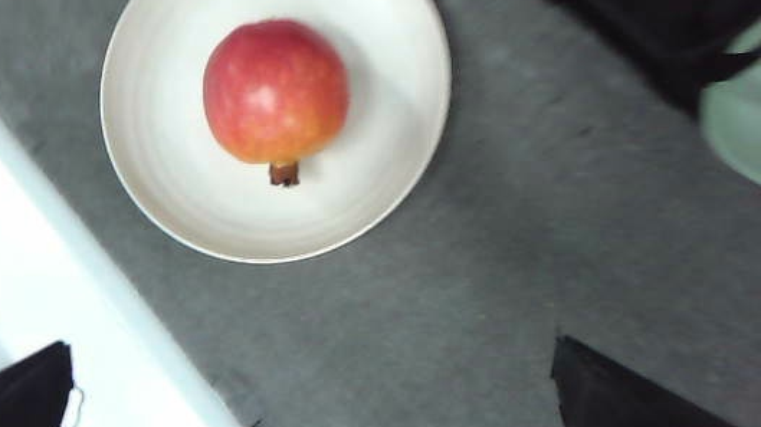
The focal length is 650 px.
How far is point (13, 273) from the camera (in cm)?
40.2
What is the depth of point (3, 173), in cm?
41.2
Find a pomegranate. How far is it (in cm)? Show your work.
Pixel: (276, 81)
Endpoints: (227, 151), (320, 36)
Size in the image = sqrt((320 - 227)^2 + (151 - 36)^2) = 148 px
Physical size ≈ 7.7 cm
Distance from the camera = focal length * physical size / size in the image = 650 * 7.7 / 148 = 33.8 cm
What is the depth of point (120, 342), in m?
0.387
